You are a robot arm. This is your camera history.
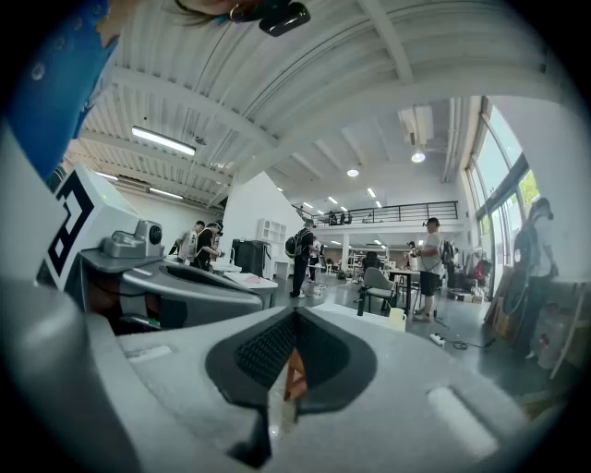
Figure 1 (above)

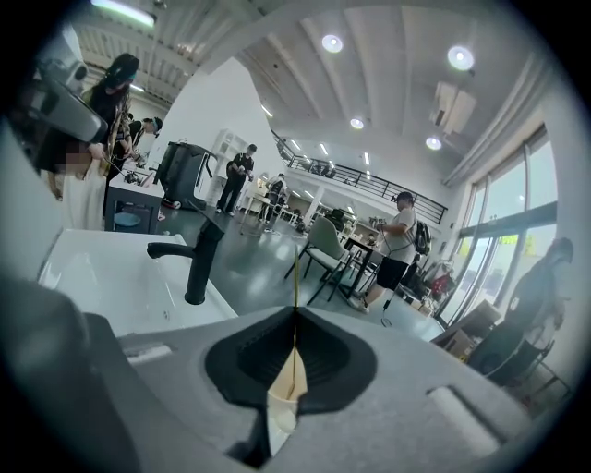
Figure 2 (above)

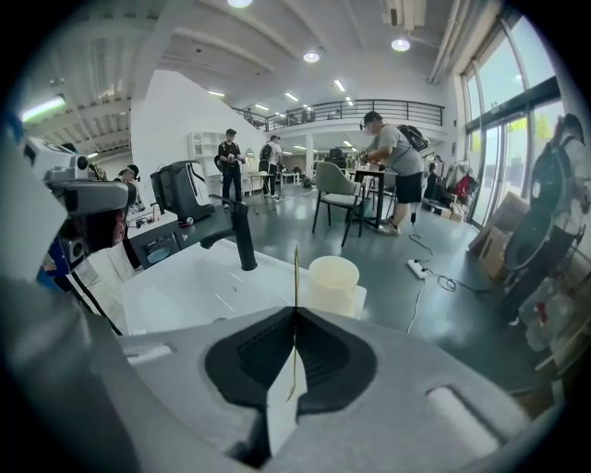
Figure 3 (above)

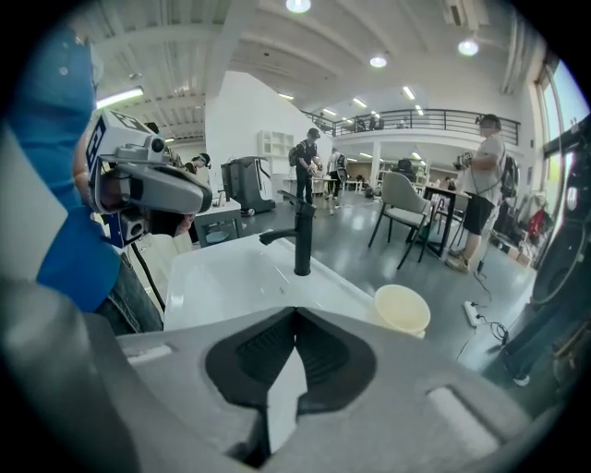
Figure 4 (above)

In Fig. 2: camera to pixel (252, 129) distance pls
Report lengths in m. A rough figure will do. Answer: 3.2 meters
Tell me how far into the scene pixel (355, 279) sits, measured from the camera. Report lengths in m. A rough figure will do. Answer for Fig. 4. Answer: 1.0 meters
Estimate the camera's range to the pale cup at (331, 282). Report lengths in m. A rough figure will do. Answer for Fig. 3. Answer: 0.2 meters
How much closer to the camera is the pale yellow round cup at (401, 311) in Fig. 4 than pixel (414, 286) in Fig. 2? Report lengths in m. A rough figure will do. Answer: 3.4 meters
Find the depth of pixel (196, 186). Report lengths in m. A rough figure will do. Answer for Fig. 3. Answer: 2.0 meters
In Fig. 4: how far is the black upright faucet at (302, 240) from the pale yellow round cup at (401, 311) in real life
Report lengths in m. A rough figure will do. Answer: 0.2 meters
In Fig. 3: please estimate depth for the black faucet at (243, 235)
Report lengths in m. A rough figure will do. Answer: 0.3 meters
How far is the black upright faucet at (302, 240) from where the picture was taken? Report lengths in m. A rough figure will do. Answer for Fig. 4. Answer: 0.3 meters
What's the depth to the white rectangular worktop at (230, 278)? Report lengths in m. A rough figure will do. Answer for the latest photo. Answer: 0.3 meters
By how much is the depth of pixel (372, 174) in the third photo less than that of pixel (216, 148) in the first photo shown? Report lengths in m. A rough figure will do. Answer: 0.6 meters
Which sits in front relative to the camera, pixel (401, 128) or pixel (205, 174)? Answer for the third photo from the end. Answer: pixel (205, 174)
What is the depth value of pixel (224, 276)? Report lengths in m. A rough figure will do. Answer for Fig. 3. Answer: 0.3 meters
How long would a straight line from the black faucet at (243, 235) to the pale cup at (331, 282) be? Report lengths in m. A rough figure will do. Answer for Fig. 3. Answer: 0.2 meters
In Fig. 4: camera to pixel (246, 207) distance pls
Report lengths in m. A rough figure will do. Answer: 2.4 meters
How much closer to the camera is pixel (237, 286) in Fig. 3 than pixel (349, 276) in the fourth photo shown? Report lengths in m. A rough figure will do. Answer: 0.7 meters
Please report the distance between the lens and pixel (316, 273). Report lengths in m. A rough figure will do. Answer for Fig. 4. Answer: 0.3 meters
